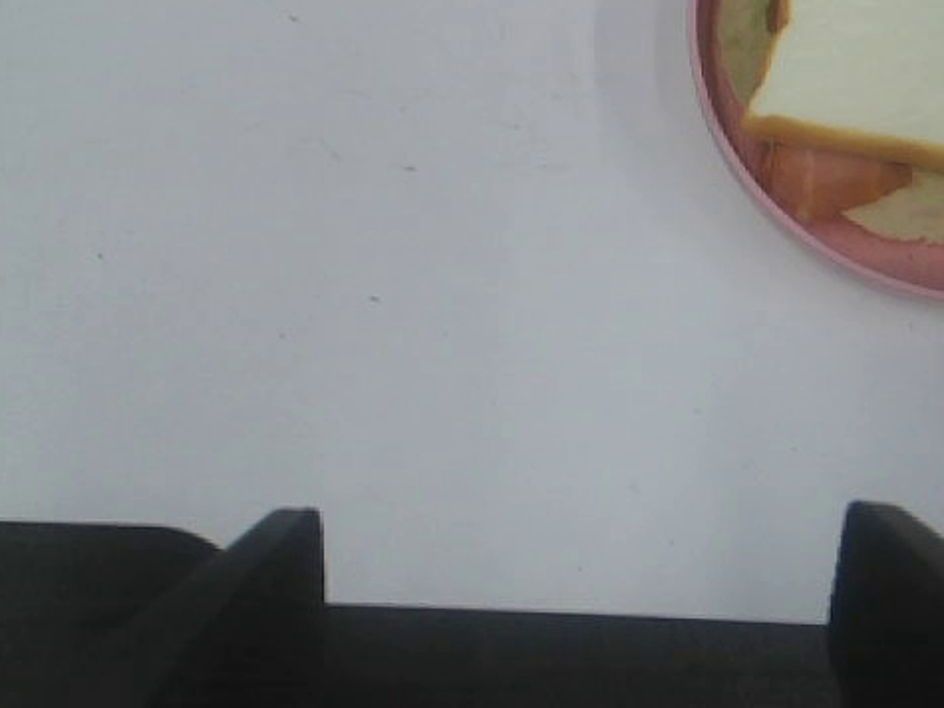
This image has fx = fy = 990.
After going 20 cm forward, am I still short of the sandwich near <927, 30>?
yes
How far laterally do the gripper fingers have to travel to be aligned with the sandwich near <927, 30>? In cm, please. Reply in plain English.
Close to 12.4 cm right.
